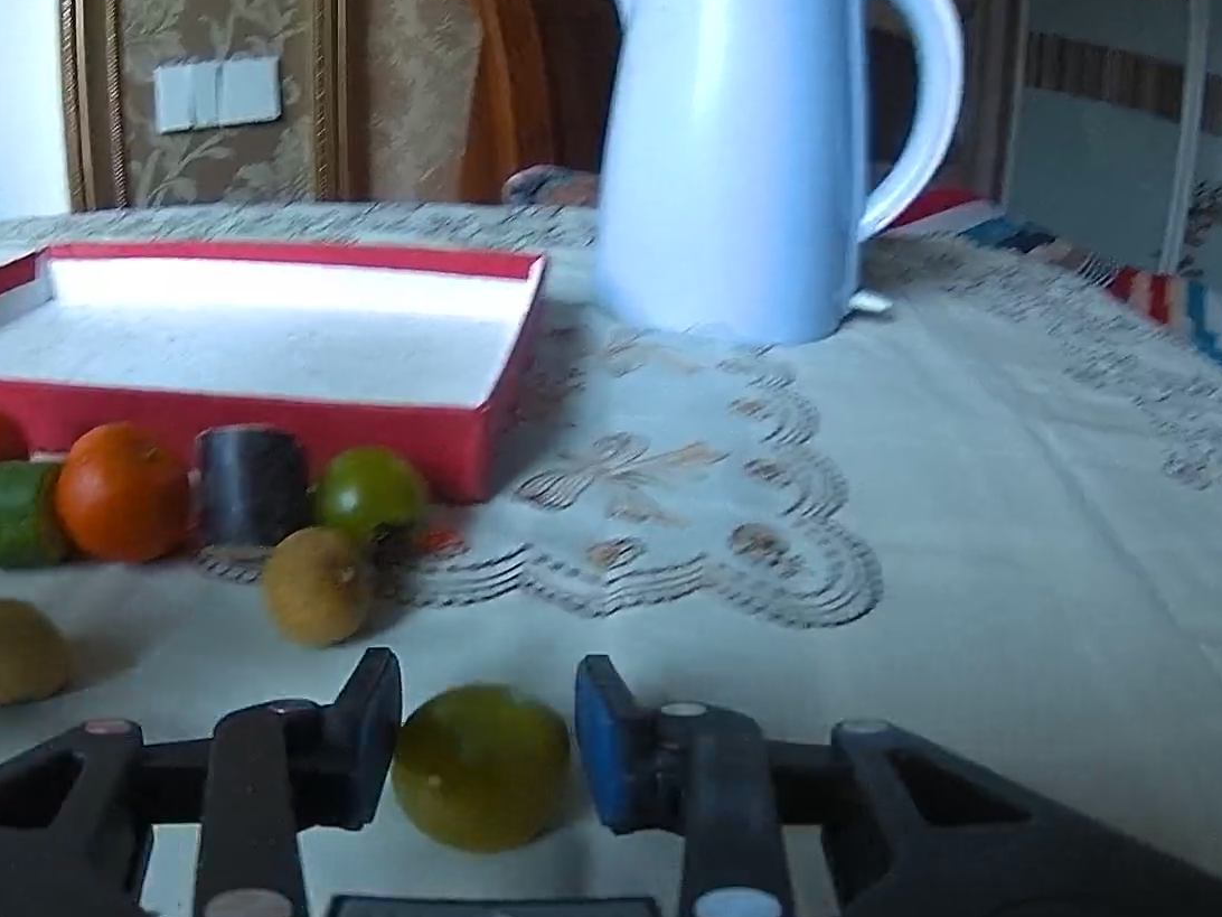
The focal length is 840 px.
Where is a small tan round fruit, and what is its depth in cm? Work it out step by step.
Position in the image: (316, 574)
Edge pixels: (291, 536), (343, 640)
Apparent size = sqrt((343 - 291)^2 + (640 - 536)^2) = 116 px
Actual size: about 3.0 cm
Distance = focal length * actual size / apparent size = 840 * 3.0 / 116 = 21.7 cm
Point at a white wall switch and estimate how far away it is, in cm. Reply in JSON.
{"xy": [247, 80], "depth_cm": 103.9}
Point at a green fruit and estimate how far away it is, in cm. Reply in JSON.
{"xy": [477, 757], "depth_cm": 13.2}
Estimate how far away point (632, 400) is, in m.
0.35
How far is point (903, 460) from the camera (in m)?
0.31
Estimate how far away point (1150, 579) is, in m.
0.23
